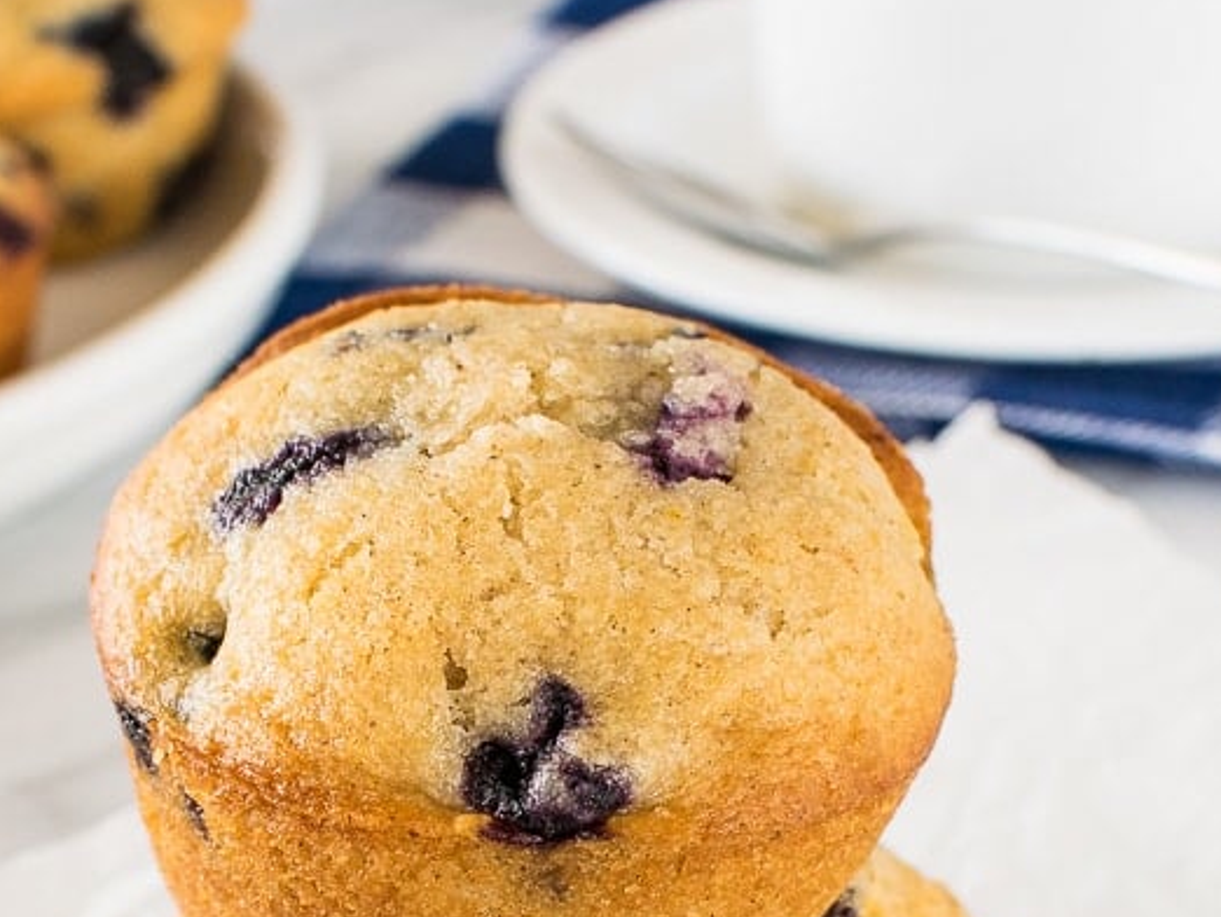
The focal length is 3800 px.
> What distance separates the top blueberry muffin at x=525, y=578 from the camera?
30.3 centimeters
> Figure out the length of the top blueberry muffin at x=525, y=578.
6.8 centimeters
